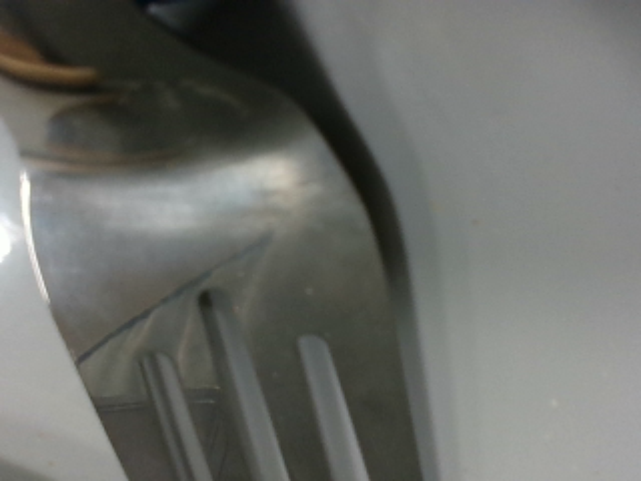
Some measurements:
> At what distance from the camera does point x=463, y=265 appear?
Roughly 7.7 centimeters
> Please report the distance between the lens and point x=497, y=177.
Roughly 7.2 centimeters
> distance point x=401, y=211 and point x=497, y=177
Roughly 1.2 centimeters
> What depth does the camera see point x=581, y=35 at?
Roughly 6.4 centimeters
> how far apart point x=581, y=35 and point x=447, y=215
Roughly 2.4 centimeters
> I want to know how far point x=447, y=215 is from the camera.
Roughly 7.4 centimeters
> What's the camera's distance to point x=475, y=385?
Roughly 8.4 centimeters
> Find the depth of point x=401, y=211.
Roughly 7.4 centimeters
